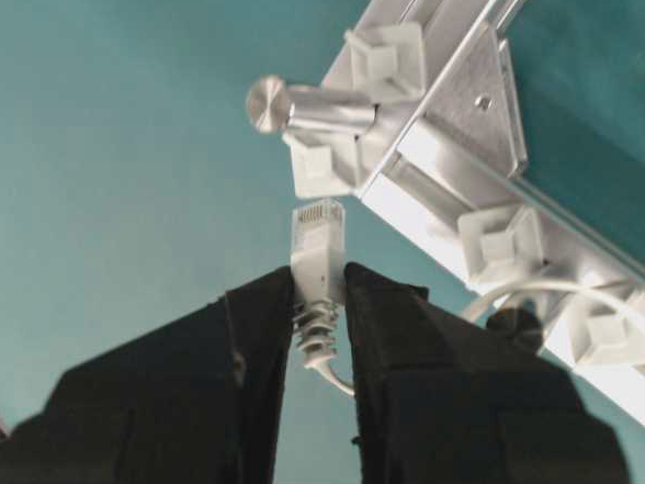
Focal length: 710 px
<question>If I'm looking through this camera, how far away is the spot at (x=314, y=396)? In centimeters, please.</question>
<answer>25.8 centimeters.</answer>
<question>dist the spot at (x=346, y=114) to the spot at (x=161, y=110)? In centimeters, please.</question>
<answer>11.6 centimeters.</answer>
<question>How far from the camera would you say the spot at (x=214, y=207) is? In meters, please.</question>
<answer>0.269 meters.</answer>
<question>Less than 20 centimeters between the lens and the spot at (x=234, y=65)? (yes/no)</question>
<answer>No.</answer>
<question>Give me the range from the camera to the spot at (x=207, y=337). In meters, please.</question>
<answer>0.098 meters.</answer>
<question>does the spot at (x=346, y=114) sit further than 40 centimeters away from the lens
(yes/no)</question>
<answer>No.</answer>
